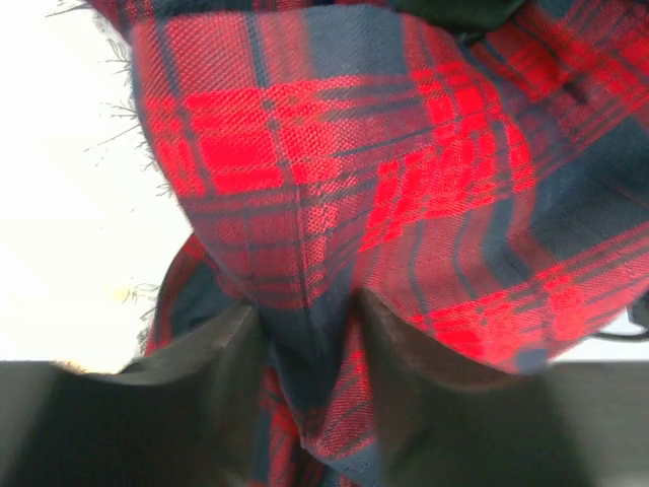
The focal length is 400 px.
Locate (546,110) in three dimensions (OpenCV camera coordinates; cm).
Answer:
(10.9, -6.5, 18.7)

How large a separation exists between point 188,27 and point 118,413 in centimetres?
9.4

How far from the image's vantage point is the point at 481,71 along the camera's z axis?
17.4cm

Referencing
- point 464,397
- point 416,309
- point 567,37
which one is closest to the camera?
point 464,397

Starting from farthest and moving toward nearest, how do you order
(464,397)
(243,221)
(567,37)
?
(567,37) → (243,221) → (464,397)

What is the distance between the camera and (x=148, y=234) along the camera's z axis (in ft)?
0.597

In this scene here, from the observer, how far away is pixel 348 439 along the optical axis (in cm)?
14.0

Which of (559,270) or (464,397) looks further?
(559,270)

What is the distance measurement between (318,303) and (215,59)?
7.8cm

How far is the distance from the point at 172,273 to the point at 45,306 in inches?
2.13

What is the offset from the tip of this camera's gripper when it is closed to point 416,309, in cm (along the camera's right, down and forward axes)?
(4.1, 0.7, 0.7)

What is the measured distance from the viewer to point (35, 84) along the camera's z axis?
146 mm

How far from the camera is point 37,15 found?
140 mm

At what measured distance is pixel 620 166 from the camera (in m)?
0.178

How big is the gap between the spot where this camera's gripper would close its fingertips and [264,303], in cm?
2.5

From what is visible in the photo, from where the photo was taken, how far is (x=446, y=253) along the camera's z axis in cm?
16.7

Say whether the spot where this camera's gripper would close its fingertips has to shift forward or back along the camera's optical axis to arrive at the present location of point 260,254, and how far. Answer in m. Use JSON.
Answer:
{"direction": "back", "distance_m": 0.027}

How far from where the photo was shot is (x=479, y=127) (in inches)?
6.31

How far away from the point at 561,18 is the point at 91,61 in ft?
0.656

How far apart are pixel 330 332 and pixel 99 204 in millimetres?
112

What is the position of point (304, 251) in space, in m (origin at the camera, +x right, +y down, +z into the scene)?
(-0.004, 0.001, 0.121)

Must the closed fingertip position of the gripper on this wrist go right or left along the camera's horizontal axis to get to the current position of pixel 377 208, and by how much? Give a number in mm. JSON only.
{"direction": "right", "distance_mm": 23}

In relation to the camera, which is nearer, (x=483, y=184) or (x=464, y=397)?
(x=464, y=397)

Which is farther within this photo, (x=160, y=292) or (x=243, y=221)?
(x=160, y=292)

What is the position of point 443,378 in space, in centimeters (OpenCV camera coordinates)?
(2.1, 2.2, 6.6)

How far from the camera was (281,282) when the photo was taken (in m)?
0.125
